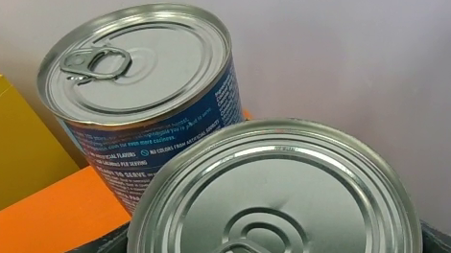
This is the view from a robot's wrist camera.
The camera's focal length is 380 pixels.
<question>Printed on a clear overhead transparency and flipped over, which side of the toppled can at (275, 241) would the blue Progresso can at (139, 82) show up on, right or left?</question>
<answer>right</answer>
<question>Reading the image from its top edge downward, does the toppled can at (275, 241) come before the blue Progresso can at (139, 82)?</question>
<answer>no</answer>
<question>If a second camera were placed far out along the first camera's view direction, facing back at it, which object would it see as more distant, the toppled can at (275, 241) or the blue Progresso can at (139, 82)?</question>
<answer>the toppled can</answer>
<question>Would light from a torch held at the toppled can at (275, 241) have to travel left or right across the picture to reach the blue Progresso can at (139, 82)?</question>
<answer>left</answer>
